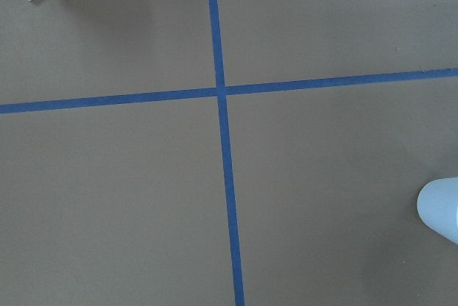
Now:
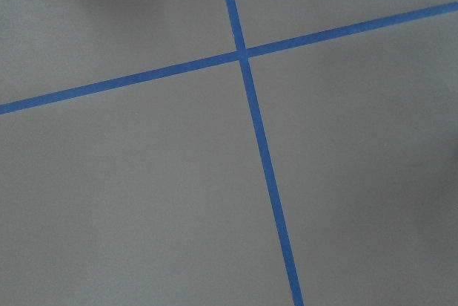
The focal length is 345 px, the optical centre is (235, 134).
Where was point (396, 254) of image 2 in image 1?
[340, 298]
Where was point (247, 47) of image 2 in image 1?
[226, 85]
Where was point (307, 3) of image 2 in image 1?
[288, 52]
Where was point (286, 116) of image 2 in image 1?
[254, 154]
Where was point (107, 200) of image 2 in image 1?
[71, 213]
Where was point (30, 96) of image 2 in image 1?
[10, 102]
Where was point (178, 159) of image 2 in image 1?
[146, 182]
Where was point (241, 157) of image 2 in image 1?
[206, 187]
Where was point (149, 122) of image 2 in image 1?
[123, 143]
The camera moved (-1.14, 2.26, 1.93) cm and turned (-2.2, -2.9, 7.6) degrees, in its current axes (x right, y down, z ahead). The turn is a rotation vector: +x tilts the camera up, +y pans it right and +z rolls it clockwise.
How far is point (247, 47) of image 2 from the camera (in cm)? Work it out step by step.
Same point in image 1: (226, 85)
Lens distortion: small
Corrected for the turn = (226, 85) rotated by (2.2, 2.9, -7.6) degrees = (236, 72)
Shift in y = 72 - 47 = 25 px
Pixels from centre = 72 - 134 = -62 px
Depth = (focal length · move down - pixels from centre · move ahead) / shift = (345 · 2.26 - (-62) · 1.93) / 25 = (779.7 - (-119.66)) / 25 = 899.36 / 25 = 36.0 cm
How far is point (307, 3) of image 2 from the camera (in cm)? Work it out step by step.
Same point in image 1: (288, 52)
Lens distortion: small
Corrected for the turn = (288, 52) rotated by (2.2, 2.9, -7.6) degrees = (294, 30)
Shift in y = 30 - 3 = 27 px
Pixels from centre = 30 - 134 = -104 px
Depth = (focal length · move down - pixels from centre · move ahead) / shift = (345 · 2.26 - (-104) · 1.93) / 27 = (779.7 - (-200.72)) / 27 = 980.42 / 27 = 36.3 cm
